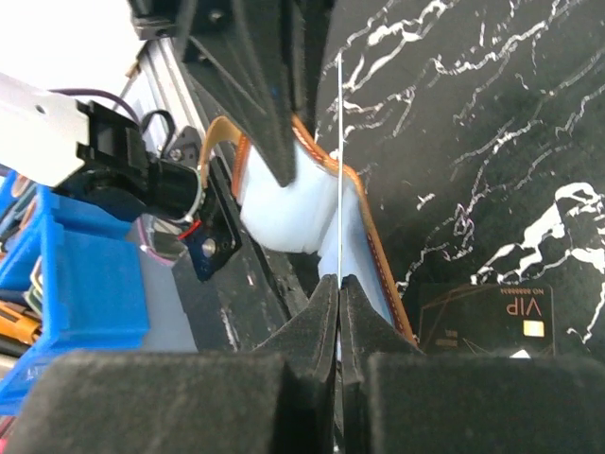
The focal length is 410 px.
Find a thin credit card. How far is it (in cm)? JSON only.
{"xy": [490, 321], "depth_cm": 25.8}
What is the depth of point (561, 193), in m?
0.246
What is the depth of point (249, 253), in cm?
41.4
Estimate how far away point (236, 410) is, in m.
0.031
